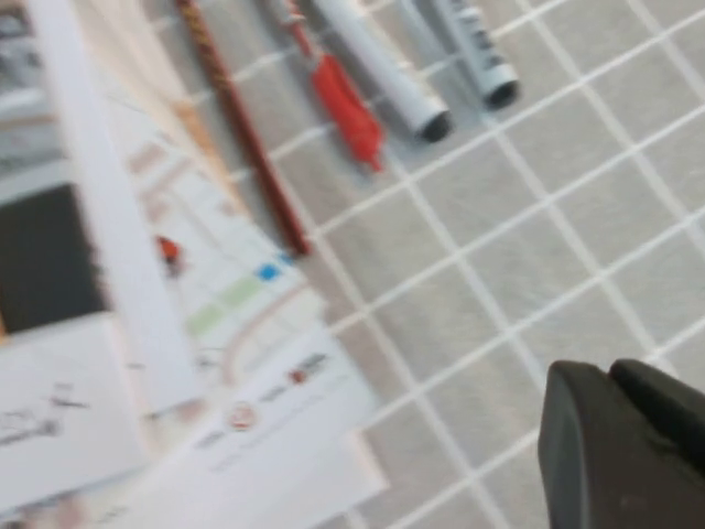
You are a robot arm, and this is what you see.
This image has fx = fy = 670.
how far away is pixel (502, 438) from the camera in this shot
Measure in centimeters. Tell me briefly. Looking through the camera, pixel (502, 438) is about 26.5 centimeters away.
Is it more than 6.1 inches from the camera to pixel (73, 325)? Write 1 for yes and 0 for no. 1
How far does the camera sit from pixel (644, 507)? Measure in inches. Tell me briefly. The depth of pixel (644, 507) is 2.6 inches.
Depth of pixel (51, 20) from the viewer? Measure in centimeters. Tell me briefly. Relative to the camera, pixel (51, 20) sits at a depth of 25.9 centimeters.
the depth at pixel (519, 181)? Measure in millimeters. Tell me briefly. Looking through the camera, pixel (519, 181) is about 290 millimeters away.
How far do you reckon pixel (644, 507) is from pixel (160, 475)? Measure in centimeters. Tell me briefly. A straight line from pixel (644, 507) to pixel (160, 475) would be 20.1 centimeters long.
